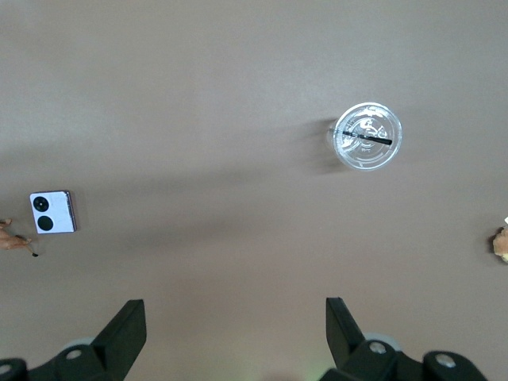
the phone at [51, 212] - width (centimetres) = 8.0
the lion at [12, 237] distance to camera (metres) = 0.605
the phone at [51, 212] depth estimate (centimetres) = 60.6
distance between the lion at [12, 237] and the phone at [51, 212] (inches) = 3.7
